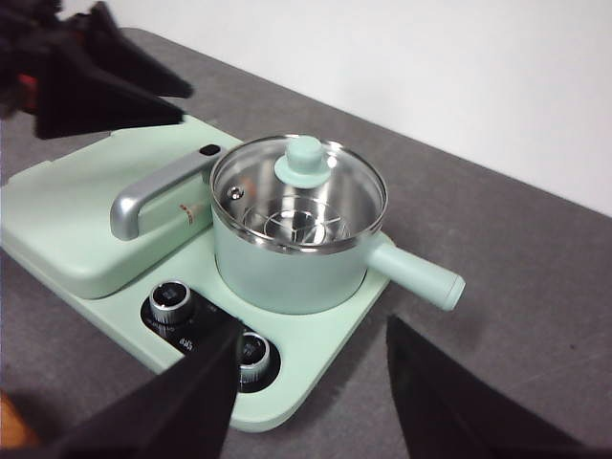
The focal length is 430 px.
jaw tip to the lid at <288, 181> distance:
0.243 metres.
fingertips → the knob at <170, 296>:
0.266 metres.
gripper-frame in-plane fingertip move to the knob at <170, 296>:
Left by 0.119 metres, down by 0.111 metres.
